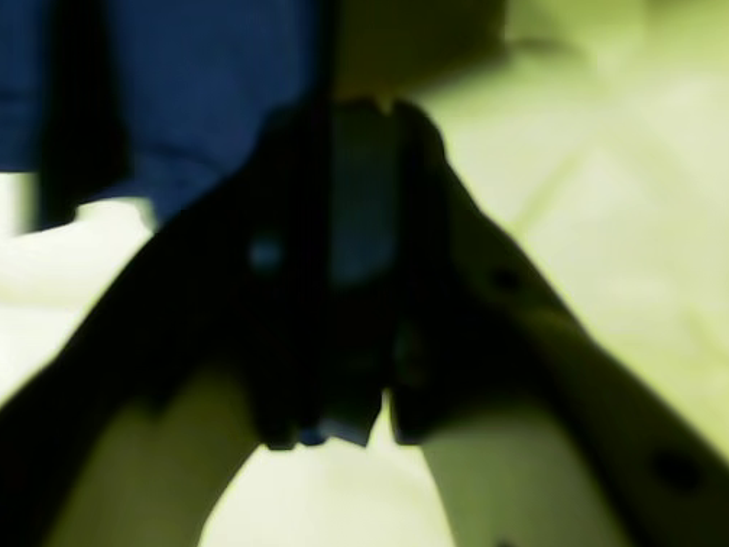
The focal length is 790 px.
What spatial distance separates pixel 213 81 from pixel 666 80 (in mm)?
101

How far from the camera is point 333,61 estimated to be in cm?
17.3

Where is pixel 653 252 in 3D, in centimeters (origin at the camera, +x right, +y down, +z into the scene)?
(6.8, -0.6, 19.0)

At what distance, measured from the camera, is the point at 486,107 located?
181mm

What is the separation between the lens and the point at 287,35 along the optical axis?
0.553 feet

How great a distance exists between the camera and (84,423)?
0.067 metres

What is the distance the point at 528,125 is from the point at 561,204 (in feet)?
0.071

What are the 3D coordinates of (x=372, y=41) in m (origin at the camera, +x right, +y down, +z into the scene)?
(0.002, -0.053, 0.176)

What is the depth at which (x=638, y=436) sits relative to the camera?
6.8 cm

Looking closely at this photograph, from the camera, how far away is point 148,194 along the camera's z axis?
20.0 cm

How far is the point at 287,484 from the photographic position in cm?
26.9

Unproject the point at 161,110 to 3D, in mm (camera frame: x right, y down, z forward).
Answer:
(-50, -40, 186)

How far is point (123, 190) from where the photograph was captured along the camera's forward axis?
7.95 inches

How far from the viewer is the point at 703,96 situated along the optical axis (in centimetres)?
16.8

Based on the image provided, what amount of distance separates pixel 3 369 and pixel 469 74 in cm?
19.4
